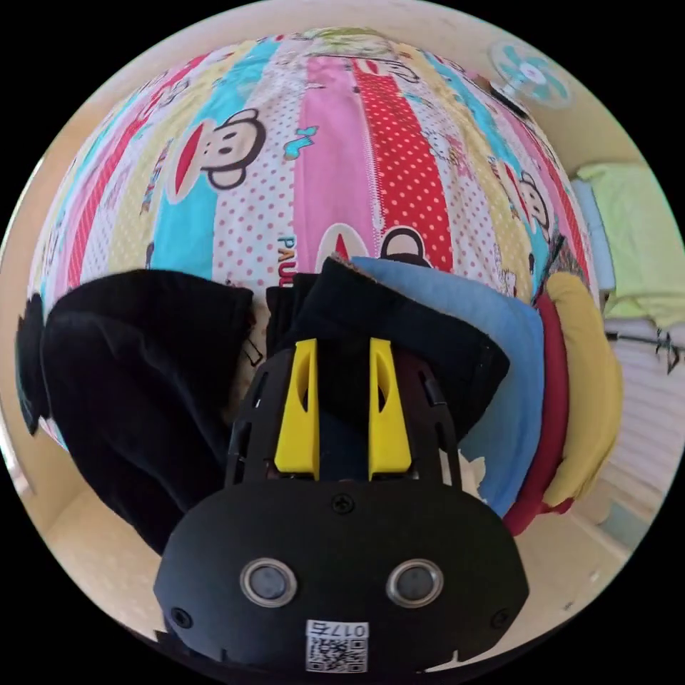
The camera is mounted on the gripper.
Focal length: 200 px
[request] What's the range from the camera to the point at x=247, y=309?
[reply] 0.190 m
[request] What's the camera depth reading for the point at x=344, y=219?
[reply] 0.189 m
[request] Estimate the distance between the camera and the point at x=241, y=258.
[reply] 0.184 m
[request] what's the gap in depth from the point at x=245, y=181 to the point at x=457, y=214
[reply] 0.032 m
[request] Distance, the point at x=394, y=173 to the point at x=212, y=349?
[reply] 0.293 m
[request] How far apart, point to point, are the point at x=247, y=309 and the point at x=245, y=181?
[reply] 0.157 m
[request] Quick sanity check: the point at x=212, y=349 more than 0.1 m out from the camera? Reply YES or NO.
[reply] YES
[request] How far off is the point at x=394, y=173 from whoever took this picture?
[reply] 0.183 m
